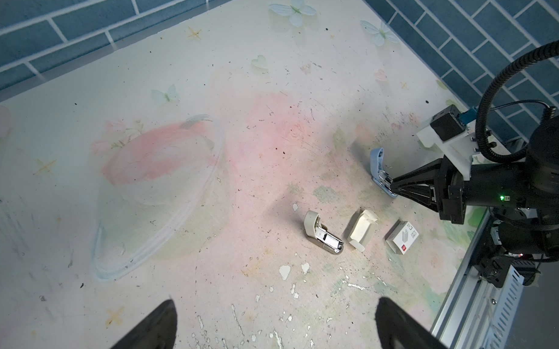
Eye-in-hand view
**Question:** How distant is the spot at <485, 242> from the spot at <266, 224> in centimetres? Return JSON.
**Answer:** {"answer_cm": 45.9}

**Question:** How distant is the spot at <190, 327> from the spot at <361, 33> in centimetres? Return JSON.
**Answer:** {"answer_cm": 68.7}

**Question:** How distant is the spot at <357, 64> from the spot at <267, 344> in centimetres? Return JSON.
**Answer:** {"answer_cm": 56.4}

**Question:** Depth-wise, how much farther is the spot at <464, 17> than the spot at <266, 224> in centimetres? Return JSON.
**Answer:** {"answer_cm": 19.8}

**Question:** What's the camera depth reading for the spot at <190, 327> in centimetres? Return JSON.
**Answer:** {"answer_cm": 26.0}

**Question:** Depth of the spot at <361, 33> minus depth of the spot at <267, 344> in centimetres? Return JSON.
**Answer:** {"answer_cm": 27.8}

